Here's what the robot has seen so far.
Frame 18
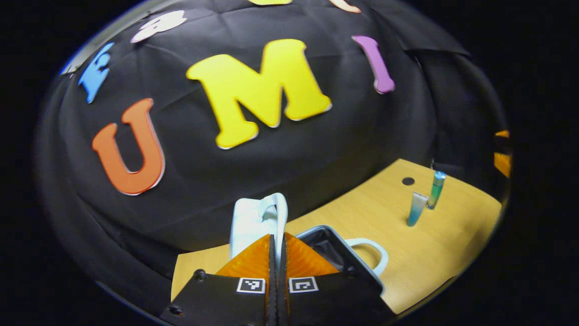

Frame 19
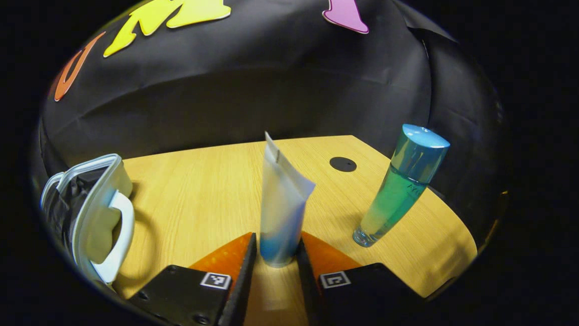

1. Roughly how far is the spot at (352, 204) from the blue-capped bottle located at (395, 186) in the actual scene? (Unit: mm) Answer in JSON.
{"result_mm": 114}
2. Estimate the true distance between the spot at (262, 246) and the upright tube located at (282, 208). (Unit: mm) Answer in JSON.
{"result_mm": 55}
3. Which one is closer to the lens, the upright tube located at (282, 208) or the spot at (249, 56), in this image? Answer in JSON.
{"result": "upright tube located at (282, 208)"}
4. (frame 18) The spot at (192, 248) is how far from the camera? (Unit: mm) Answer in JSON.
{"result_mm": 477}
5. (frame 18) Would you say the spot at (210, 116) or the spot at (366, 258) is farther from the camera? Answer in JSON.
{"result": "spot at (210, 116)"}
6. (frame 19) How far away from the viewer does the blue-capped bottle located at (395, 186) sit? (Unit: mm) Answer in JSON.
{"result_mm": 96}
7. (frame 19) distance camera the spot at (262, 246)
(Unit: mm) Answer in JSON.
{"result_mm": 113}
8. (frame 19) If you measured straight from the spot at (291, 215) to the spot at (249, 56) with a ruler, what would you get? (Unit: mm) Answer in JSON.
{"result_mm": 340}
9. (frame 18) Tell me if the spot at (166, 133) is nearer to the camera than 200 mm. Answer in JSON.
{"result": false}
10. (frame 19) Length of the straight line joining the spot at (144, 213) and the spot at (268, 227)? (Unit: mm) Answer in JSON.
{"result_mm": 201}
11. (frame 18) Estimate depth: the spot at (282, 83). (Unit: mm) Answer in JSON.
{"result_mm": 441}
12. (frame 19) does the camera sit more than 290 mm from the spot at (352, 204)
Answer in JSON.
{"result": false}
